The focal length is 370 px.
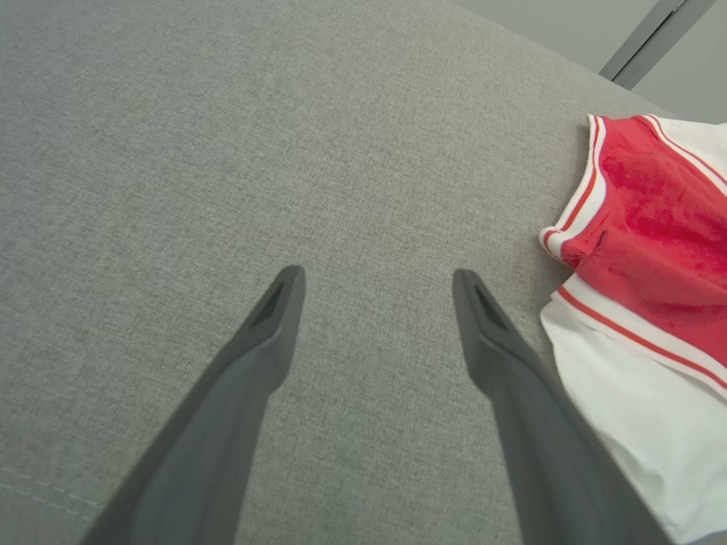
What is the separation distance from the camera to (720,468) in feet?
0.580

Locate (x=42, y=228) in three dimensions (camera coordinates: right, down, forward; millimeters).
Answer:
(-139, -19, 156)

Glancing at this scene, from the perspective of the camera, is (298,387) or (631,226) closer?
(298,387)

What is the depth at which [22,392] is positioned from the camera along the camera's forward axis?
138mm

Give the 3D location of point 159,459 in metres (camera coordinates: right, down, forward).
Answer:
(-0.031, 0.029, 0.057)

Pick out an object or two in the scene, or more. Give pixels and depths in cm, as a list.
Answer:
- garment (678, 303): 19.1 cm

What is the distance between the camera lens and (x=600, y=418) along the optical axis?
0.170 meters

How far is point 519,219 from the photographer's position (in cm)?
21.9

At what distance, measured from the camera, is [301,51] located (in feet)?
0.796

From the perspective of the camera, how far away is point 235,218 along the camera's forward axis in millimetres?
177

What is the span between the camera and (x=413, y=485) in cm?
15.5

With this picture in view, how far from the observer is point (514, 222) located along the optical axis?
0.712ft

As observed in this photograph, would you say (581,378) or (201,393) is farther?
(581,378)

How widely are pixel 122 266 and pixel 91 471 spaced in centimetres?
8.1

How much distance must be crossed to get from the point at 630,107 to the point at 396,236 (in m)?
0.318

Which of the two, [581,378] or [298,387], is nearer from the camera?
[298,387]

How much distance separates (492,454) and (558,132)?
234mm

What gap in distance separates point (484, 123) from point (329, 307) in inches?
6.98
